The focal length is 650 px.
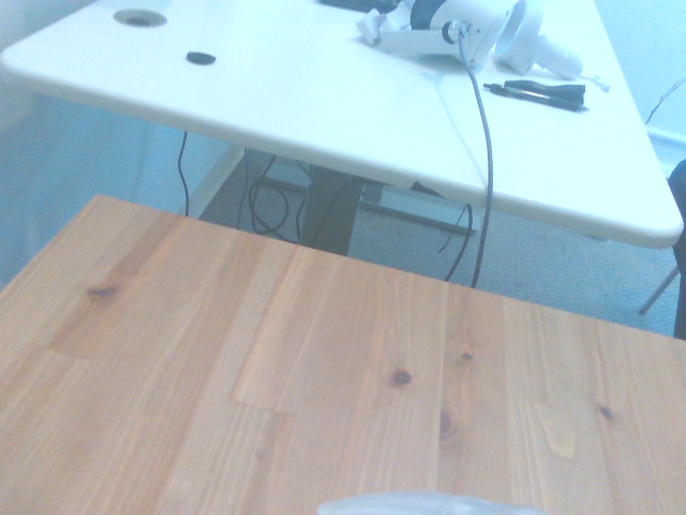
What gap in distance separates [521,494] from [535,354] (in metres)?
0.139

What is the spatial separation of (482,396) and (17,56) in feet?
2.118

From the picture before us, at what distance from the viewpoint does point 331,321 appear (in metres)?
0.519

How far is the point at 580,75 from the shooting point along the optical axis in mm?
1013

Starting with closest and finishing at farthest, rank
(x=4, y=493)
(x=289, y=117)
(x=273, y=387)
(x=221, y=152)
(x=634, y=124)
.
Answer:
(x=4, y=493) < (x=273, y=387) < (x=289, y=117) < (x=634, y=124) < (x=221, y=152)

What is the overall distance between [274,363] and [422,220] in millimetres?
1542

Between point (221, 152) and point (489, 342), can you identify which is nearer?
point (489, 342)

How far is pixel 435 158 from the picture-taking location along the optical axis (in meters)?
0.730

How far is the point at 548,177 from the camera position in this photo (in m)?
0.738

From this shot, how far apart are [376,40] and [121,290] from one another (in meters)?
0.618

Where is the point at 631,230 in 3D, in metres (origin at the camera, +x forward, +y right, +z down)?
(0.685, 0.302, -0.029)

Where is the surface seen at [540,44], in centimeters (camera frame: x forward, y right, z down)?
(98.3, 29.7, -32.1)

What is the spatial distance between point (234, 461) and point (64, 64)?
21.93 inches

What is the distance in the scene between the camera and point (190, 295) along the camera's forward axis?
1.689 ft

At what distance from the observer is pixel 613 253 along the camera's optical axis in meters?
2.051

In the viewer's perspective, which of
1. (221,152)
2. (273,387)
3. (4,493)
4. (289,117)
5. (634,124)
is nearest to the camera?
(4,493)

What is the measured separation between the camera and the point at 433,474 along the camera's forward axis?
418mm

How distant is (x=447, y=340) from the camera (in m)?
0.524

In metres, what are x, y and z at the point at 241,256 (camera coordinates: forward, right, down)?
(0.565, -0.088, -0.001)

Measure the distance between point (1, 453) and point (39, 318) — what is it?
116 millimetres

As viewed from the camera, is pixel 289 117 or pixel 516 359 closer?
pixel 516 359

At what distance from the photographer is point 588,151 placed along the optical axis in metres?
0.809
